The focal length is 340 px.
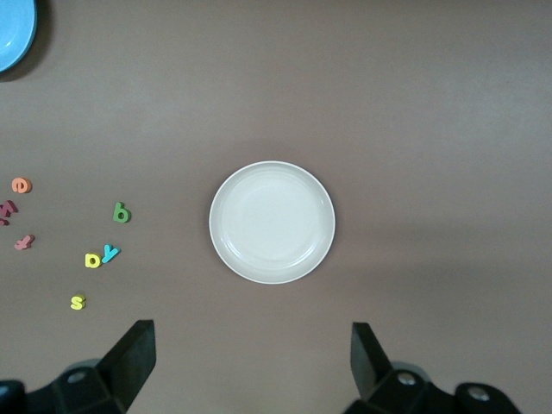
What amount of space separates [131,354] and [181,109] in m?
0.464

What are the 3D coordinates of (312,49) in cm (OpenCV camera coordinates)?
(5.3, -24.3, 50.8)

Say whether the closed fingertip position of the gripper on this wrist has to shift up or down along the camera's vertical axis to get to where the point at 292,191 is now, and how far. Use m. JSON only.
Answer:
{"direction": "up", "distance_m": 0.088}

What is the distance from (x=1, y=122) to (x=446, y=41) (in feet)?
2.343

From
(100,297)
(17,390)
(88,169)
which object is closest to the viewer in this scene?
(17,390)

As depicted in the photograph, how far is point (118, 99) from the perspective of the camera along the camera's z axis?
527 mm

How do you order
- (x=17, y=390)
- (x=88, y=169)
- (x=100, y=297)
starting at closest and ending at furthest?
(x=17, y=390)
(x=88, y=169)
(x=100, y=297)

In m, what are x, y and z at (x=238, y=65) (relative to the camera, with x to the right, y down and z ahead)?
(-0.061, -0.220, 0.514)

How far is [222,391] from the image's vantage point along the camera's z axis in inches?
23.86

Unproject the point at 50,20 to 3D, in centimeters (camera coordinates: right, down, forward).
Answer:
(-35.2, -29.1, 51.2)

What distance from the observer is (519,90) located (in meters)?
0.509

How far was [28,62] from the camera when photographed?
1.714 ft

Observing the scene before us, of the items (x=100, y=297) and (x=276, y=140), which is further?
(x=100, y=297)

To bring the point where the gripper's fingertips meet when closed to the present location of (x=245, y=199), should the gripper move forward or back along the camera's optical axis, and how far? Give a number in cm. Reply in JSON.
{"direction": "forward", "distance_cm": 37.8}

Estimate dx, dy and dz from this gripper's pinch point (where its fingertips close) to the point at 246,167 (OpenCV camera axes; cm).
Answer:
(-3.9, -12.2, 35.3)

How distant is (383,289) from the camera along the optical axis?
22.28 inches

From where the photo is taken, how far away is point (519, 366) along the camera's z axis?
22.90 inches

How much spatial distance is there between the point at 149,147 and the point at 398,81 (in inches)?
15.96

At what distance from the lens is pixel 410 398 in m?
0.096

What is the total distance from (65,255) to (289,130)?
0.437 metres

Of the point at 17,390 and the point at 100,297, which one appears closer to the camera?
the point at 17,390

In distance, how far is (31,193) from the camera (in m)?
0.554

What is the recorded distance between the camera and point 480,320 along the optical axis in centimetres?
57.0

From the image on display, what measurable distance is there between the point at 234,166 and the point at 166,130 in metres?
0.122

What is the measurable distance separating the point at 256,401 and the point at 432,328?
342mm

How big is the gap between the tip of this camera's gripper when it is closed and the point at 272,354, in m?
0.472

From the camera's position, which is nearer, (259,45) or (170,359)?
(259,45)
